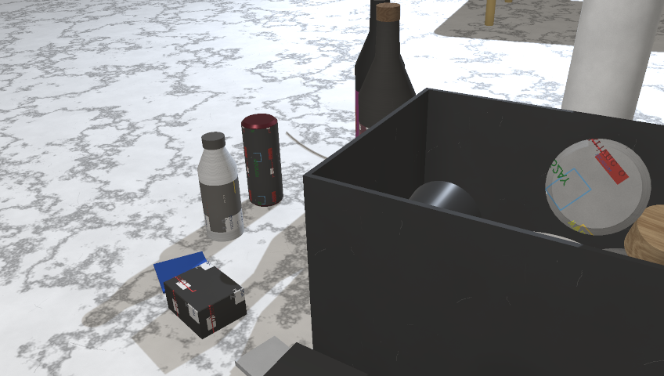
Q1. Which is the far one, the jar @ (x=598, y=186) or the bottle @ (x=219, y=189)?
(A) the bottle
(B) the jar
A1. (A)

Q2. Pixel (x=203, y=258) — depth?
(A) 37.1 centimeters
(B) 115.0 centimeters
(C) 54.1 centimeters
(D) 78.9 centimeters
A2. (D)

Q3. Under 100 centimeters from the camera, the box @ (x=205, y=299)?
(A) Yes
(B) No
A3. (A)

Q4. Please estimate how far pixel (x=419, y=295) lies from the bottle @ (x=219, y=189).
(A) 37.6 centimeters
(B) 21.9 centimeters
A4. (A)

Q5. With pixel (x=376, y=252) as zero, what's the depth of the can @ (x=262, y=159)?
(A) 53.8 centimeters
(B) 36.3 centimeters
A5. (B)

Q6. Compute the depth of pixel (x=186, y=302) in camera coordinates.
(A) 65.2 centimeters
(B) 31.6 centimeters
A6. (A)

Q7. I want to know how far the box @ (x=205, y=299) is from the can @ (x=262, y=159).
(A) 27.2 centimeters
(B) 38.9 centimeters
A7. (A)

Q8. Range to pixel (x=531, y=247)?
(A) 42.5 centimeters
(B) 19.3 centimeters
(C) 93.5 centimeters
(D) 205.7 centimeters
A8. (A)

